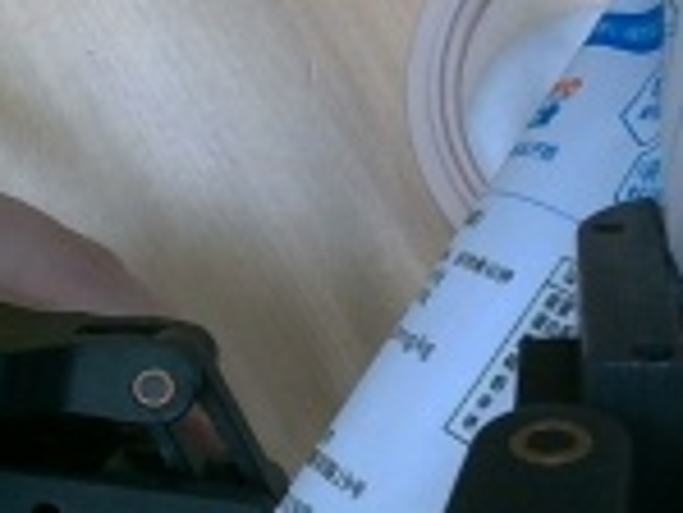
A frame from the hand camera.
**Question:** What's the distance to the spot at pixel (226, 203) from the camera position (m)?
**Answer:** 0.282

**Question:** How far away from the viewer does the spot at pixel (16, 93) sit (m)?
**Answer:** 0.298

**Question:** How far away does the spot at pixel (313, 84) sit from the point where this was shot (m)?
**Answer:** 0.278

